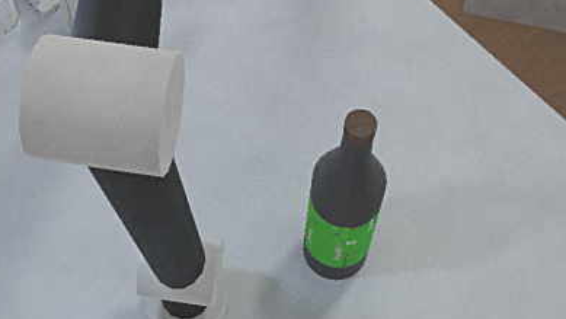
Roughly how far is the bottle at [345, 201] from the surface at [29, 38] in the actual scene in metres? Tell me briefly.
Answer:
It comes to 0.546m.
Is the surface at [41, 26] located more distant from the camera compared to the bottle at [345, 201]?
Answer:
yes
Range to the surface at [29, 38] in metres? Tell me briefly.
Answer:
Maybe 1.282m.
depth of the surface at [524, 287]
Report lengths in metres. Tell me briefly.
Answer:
Approximately 1.144m.
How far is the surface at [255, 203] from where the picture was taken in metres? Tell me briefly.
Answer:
Its depth is about 1.182m.
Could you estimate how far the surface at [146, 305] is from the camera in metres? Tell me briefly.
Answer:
The depth is 1.084m.
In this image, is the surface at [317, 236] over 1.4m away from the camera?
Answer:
no
